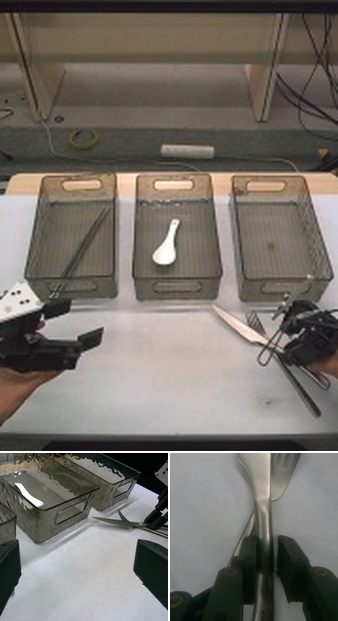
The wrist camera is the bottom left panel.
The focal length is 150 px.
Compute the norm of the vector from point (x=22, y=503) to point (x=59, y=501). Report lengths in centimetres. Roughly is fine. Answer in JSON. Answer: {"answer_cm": 15}
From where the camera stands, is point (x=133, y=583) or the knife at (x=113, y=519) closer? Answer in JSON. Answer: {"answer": "point (x=133, y=583)"}
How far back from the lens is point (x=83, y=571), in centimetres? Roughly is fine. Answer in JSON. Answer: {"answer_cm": 25}
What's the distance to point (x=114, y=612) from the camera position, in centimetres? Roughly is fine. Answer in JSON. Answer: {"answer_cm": 22}
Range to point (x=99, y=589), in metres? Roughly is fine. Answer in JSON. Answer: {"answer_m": 0.24}
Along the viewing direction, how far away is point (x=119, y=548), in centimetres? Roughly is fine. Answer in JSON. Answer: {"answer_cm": 32}
